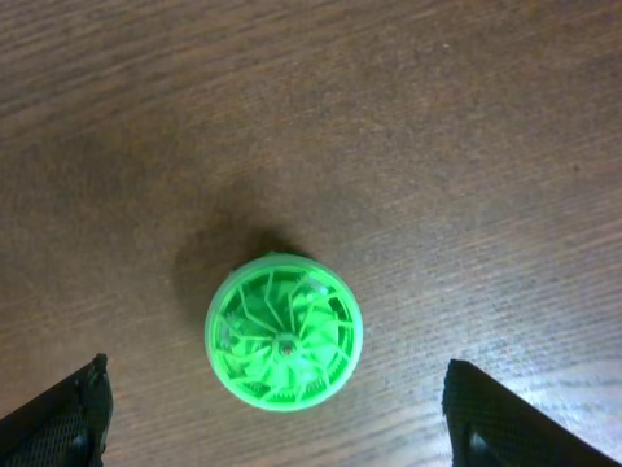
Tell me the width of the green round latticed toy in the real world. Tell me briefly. Just about 5.1 centimetres.
